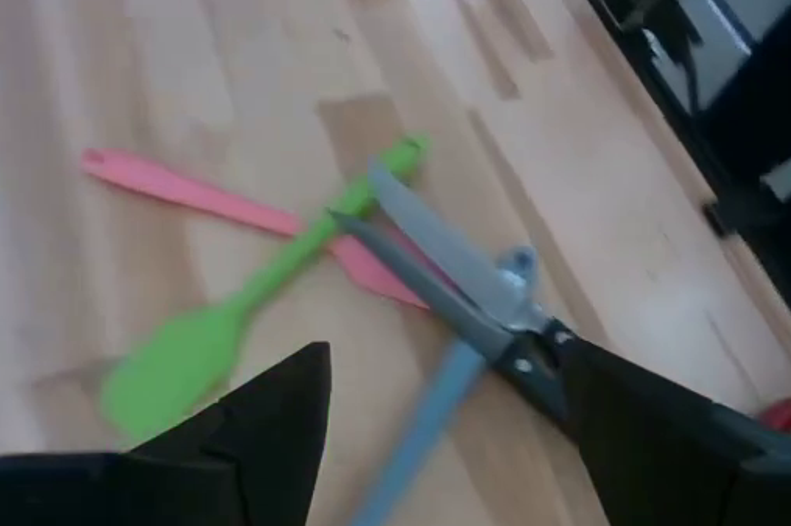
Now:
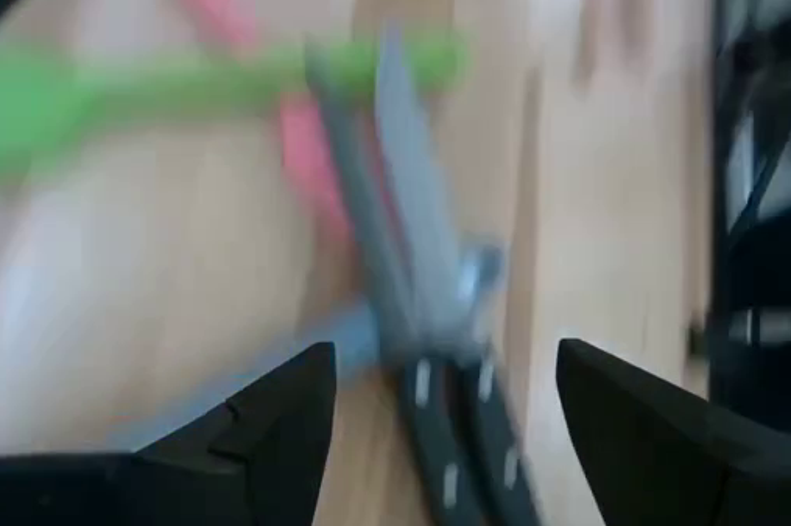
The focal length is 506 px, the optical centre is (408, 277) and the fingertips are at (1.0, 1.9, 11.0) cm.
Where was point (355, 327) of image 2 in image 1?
[462, 358]
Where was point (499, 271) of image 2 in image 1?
[530, 259]
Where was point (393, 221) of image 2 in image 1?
[441, 273]
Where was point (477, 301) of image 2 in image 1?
[527, 286]
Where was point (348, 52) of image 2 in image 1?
[350, 194]
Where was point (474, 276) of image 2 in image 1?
[514, 273]
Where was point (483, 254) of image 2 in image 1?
[513, 255]
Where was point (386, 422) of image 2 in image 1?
[516, 402]
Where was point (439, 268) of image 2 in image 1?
[489, 281]
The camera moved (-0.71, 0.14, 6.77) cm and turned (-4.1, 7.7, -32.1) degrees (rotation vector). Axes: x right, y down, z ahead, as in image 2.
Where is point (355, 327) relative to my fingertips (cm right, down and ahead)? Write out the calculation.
In image 1: (462, 358)
Lens distortion: small, but the shift is too small to rely on once the turn is undone
Estimated depth ≈ 17.9 cm
Right of the camera = (x - centre x) × depth / focal length = (355 - 408) × 17.9 / 506 = -1.9 cm
Down from the camera = (y - centre y) × depth / focal length = (327 - 277) × 17.9 / 506 = 1.8 cm
Offset = (right, down, depth) - fingertips = (-1.9, 1.8, 17.9) - (1.0, 1.9, 11.0) = (-2.9, -0.1, 6.9) cm
Between the fingers? no
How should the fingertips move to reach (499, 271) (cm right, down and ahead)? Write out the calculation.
In image 1: (530, 259)
Lens distortion: small
Without the rotation = (530, 259) rotated by (4.1, -7.7, 32.1) degrees = (464, 273)
Parallax in x = 464 - 499 = -35 px
Pixels from centre = 464 - 408 = 56 px
Depth = (focal length × move right - pixels from centre × move ahead) / parallax = (506 × (-0.71) - 56 × 6.77) / (-35) = (-359.26 - 379.12) / (-35) = -738.38 / (-35) = 21.1 cm
Right of the camera = (x - centre x) × depth / focal length = (499 - 408) × 21.1 / 506 = 3.8 cm
Down from the camera = (y - centre y) × depth / focal length = (271 - 277) × 21.1 / 506 = -0.3 cm
Offset = (right, down, depth) - fingertips = (3.8, -0.3, 21.1) - (1.0, 1.9, 11.0) = (2.8, -2.2, 10.1) cm
Between the fingers? no
